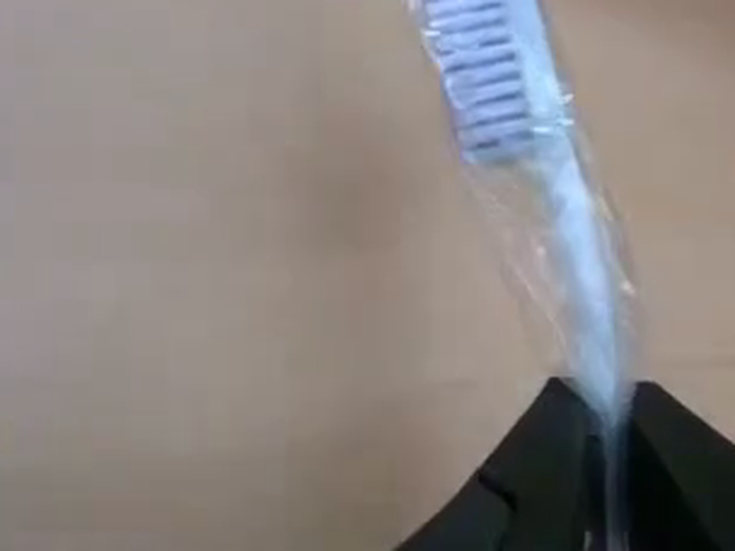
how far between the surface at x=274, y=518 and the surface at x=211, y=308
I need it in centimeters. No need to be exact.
3 cm
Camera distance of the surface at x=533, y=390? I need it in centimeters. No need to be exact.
14 cm
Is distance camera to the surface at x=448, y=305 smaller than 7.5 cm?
No
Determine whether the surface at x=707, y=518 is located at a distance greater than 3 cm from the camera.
Yes
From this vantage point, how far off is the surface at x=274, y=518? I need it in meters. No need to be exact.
0.12 m
